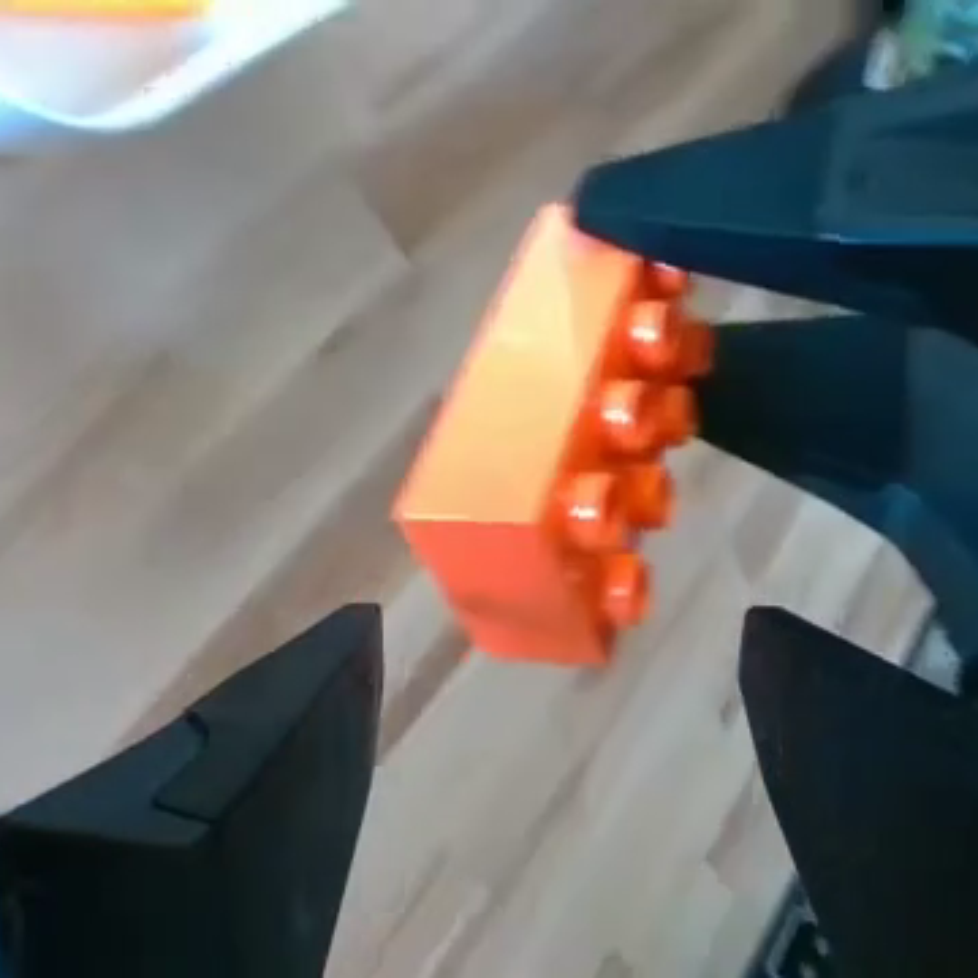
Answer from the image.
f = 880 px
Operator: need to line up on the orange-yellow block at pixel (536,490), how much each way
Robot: Left: 5 mm; up: 18 mm.
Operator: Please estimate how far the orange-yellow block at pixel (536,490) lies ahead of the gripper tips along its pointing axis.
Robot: 9 mm.
